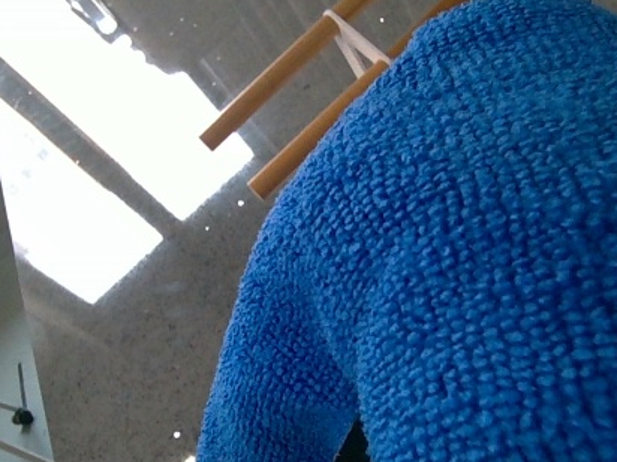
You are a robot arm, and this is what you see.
The spot at pixel x=42, y=371 is how far from the camera (inches)? Number only.
22.2
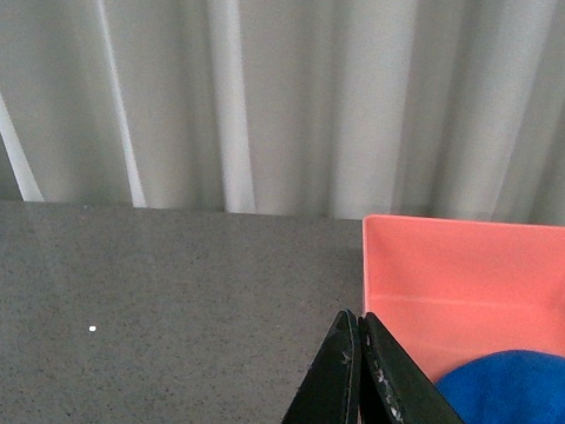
The spot at pixel x=221, y=159 is how far from the camera (inches)? Number only.
26.4
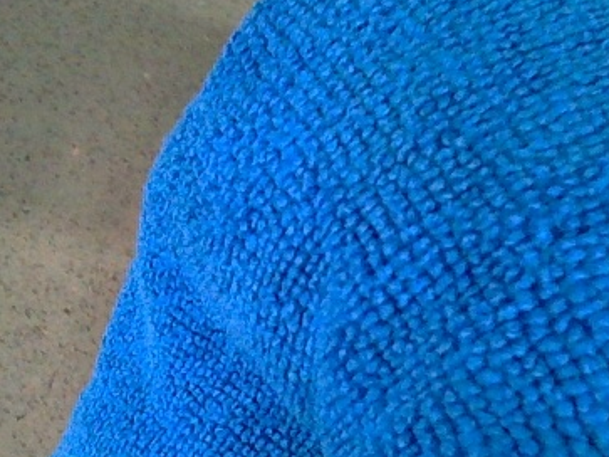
The spot at pixel x=249, y=160 is how far from the camera (inches)? Number only.
3.2
